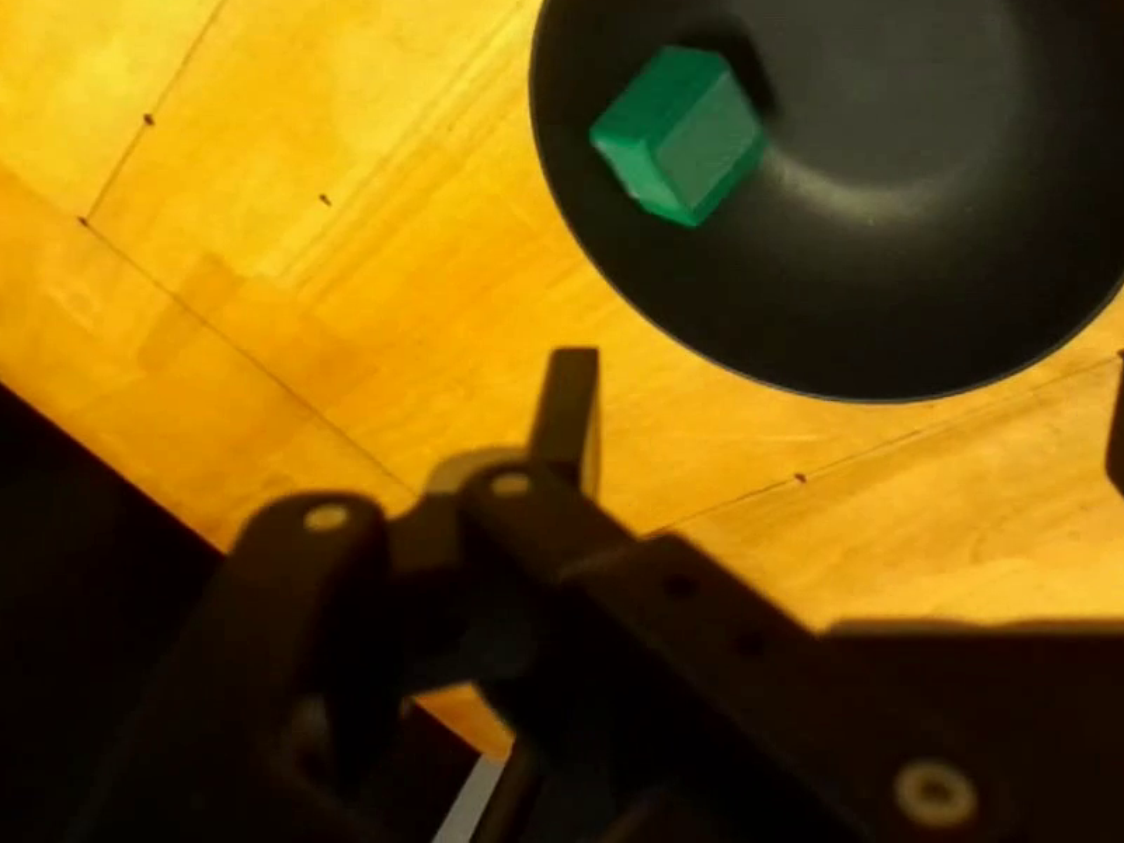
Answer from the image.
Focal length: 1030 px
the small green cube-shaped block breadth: 4.9 cm
